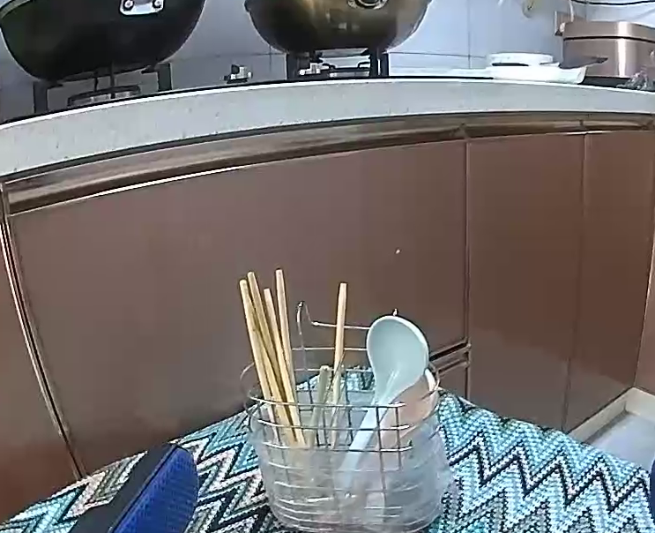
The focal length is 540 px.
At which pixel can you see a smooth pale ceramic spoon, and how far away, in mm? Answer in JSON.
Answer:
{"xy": [394, 360], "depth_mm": 369}

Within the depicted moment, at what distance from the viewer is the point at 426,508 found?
386 millimetres

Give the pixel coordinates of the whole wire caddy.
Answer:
[350, 466]

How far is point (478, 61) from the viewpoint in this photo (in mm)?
1409

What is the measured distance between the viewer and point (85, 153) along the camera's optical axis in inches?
18.07

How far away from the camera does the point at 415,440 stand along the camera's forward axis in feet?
1.202

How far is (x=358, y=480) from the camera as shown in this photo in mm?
373

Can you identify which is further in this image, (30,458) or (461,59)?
(461,59)

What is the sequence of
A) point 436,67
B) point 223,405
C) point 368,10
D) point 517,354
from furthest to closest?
point 436,67 > point 517,354 > point 368,10 > point 223,405

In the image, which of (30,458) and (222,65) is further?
(222,65)

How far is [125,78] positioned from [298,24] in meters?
0.285

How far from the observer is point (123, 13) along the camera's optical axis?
593 millimetres

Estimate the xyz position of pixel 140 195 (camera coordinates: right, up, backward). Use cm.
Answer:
(-18.2, 6.9, -50.1)

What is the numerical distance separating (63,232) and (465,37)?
4.064ft

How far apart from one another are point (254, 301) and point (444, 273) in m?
0.386

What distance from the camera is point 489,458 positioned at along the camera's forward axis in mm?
468

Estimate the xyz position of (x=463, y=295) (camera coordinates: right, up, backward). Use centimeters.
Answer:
(19.4, -4.1, -76.2)

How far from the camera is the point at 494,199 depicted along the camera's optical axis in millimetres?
754

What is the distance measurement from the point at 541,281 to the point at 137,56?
2.370 feet
